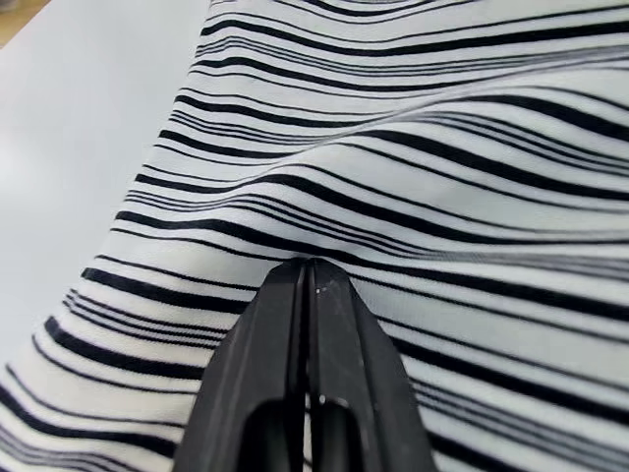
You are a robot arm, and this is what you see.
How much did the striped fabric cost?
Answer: I can't tell its price from the photo.
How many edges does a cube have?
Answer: A cube has twelve edges.
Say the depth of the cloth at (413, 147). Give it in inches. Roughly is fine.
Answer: 3
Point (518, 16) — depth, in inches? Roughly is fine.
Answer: 4
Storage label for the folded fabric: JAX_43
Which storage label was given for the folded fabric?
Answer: The label given for the folded fabric is JAX_43.
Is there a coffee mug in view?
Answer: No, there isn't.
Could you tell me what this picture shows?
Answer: A dark gripper is held over a white fabric with black stripes, which lies slightly rumpled on a pale, smooth surface.
